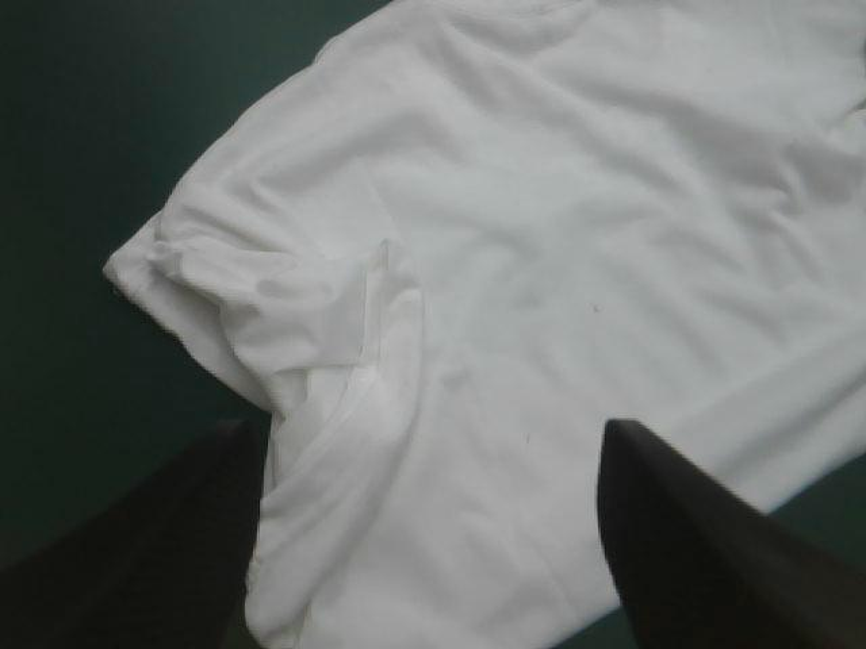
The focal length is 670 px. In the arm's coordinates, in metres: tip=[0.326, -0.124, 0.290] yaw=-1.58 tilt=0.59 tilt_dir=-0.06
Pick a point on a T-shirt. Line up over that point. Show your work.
T-shirt: at (516, 223)
Going straight down, the gripper lands at: (420, 453)
Offset right in the picture ≈ 0.047 m
Offset up in the picture ≈ 0.103 m
Picture right, in the arm's axes = (cos(yaw), sin(yaw)) = (cos(-1.58), sin(-1.58)) = (-0.009, -1.000)
Picture up, in the arm's axes = (-sin(yaw), cos(yaw)) = (1.000, -0.009)
Move = offset right × picture right + offset up × picture up = 0.047 × (-0.009, -1.000) + 0.103 × (1.000, -0.009) = (0.103, -0.048) m
New position = tip + move = (0.326, -0.124) + (0.103, -0.048) = (0.429, -0.172) m
Distance to move = √(0.103² + (-0.048)²) = 0.114 m
Lined up already (within 0.02 m)? 0.114 ≥ 0.02, so no
